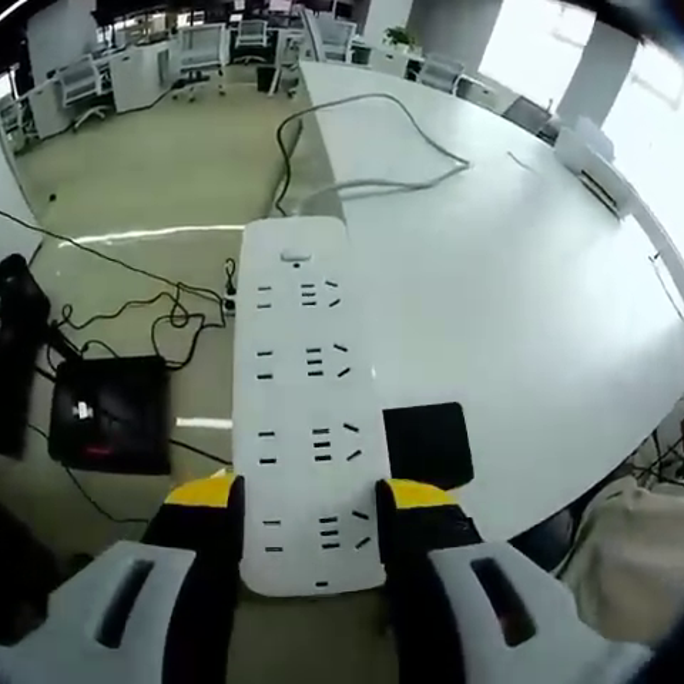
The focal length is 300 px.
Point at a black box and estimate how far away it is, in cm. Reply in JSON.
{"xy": [106, 418], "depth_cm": 74.6}
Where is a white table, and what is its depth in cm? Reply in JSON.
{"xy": [527, 299], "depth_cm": 22.4}
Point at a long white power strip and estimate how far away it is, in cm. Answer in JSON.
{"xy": [299, 386], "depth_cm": 14.4}
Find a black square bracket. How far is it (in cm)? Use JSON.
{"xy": [428, 443], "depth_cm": 14.7}
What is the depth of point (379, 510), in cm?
11.1
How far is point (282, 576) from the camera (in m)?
0.100
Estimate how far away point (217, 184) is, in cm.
140.7
